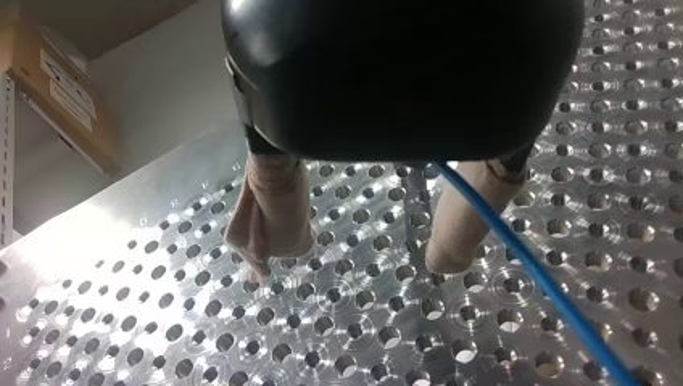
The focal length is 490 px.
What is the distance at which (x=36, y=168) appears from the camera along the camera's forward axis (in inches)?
50.23

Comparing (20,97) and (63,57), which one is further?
(63,57)

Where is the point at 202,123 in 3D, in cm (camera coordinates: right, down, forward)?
(-45.2, -26.6, 152.8)

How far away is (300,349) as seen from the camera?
7.65 inches

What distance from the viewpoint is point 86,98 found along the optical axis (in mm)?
1526

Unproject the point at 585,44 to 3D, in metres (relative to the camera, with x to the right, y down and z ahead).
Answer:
(0.123, -0.085, 0.255)

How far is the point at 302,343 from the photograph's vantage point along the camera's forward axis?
0.196 metres

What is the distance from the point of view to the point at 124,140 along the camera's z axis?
5.205 feet

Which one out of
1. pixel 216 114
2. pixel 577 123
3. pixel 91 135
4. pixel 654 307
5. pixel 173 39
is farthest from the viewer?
pixel 173 39

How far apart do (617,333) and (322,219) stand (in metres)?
0.129

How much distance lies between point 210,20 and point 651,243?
207.8 centimetres

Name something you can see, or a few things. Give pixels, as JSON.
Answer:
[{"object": "cable", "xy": [532, 269]}]

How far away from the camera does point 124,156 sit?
1526 millimetres

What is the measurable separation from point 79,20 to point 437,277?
226.2 centimetres

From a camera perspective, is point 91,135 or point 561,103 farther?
point 91,135

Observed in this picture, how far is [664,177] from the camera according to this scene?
0.192 metres

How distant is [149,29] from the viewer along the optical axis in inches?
84.48

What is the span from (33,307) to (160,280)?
3.00 inches
